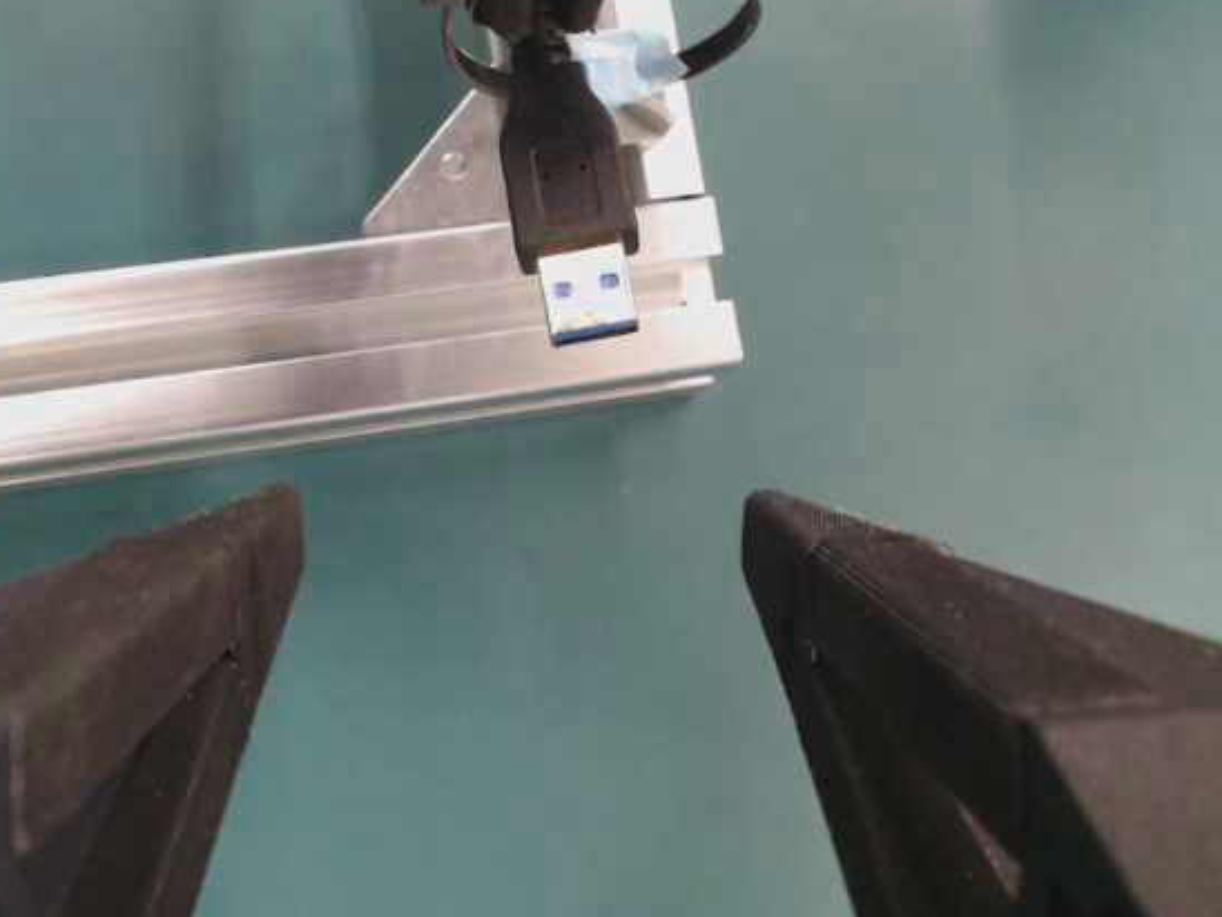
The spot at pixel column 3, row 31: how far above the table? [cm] 0.0cm.
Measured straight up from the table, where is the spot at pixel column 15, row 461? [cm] 2.7cm.
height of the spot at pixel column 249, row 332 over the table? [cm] 2.7cm.
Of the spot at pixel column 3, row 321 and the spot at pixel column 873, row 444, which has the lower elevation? The spot at pixel column 873, row 444.
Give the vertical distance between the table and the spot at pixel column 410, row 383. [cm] 2.9cm.
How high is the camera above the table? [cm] 25.7cm.
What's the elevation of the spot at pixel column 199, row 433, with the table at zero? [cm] 2.8cm.
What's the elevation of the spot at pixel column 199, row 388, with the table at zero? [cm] 2.8cm.
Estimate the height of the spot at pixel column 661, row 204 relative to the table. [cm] 2.8cm.
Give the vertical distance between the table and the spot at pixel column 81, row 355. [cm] 2.6cm.
